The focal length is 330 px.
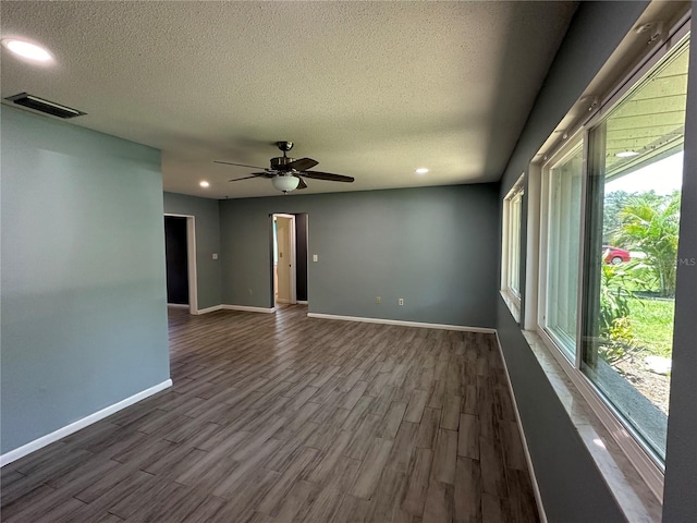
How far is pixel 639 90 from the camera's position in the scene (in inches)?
43.0

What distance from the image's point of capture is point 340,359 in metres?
4.13

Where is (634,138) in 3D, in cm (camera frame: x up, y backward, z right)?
(43, -117, 101)

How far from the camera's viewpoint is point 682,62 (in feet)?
2.77

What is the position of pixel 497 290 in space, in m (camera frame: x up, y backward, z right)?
(-0.44, -5.08, 2.29)

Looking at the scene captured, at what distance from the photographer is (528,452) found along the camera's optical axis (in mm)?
2137

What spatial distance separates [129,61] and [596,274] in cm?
239

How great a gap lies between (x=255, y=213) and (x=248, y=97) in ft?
16.0

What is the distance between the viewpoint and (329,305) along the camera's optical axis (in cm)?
624

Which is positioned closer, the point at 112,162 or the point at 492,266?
the point at 112,162

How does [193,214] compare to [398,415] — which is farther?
[193,214]

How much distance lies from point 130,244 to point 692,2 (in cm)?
353

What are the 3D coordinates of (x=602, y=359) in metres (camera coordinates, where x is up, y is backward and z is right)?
(-0.40, -1.34, 1.03)

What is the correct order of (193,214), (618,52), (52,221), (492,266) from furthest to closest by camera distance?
(193,214) > (492,266) > (52,221) > (618,52)

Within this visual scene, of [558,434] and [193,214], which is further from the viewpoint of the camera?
[193,214]

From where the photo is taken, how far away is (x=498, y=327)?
184 inches

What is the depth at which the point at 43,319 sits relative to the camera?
2.36 meters

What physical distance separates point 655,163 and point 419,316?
4.78 m

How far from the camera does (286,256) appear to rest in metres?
7.59

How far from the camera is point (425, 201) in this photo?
5.48m

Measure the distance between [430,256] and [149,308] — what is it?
4065 millimetres

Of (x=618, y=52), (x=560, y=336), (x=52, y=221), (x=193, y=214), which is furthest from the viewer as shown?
(x=193, y=214)

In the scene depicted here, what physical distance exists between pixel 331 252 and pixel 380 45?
4.74m
